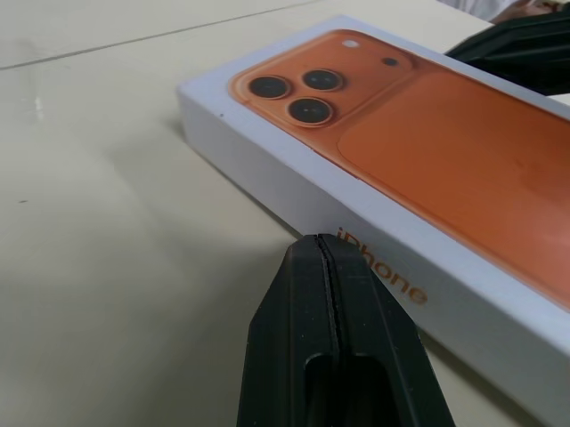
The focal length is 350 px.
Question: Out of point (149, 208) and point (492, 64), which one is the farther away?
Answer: point (492, 64)

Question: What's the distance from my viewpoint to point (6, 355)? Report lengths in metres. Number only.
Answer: 0.08

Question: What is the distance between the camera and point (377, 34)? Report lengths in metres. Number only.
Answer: 0.15

